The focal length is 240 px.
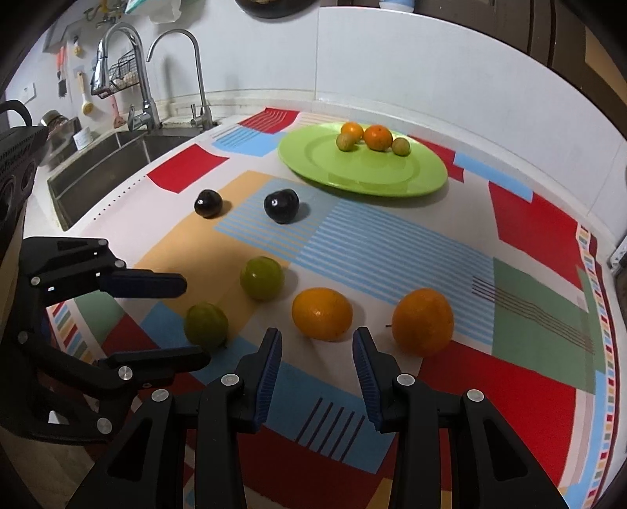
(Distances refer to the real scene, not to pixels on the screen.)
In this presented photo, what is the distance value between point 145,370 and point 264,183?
0.218 m

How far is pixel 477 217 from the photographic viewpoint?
0.764ft

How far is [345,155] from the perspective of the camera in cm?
29.2

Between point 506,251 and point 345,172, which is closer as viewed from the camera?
point 506,251

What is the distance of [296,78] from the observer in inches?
14.10

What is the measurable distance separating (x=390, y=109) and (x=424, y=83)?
0.081 metres

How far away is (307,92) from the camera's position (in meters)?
0.373

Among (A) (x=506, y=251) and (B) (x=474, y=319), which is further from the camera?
(A) (x=506, y=251)

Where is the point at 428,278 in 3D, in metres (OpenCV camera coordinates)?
(0.088, 0.007, 0.176)

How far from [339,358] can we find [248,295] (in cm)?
7.4

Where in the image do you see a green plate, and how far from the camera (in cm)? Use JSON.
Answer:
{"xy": [362, 172], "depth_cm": 26.6}

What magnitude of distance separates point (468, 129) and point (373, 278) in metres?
0.334

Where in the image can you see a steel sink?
(102,165)

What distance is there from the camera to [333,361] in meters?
0.135

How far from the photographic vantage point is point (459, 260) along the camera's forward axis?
7.45 inches

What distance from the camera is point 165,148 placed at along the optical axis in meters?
0.481

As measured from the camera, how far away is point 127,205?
8.89 inches

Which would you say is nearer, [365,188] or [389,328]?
[389,328]

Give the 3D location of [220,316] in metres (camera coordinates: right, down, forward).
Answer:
(-0.056, 0.028, 0.131)
